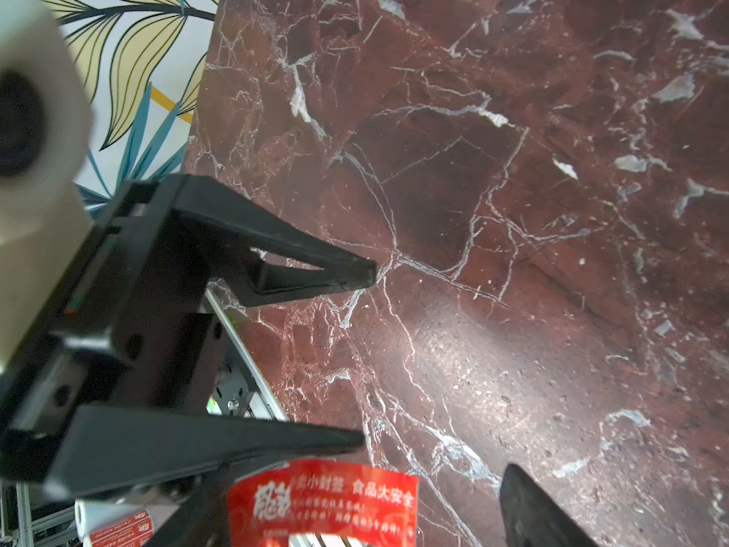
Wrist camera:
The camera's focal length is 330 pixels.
the label at (x=322, y=507) camera range ... 0.10 m
Wrist image vertical direction from the tool axis for the label at (x=322, y=507) ... down
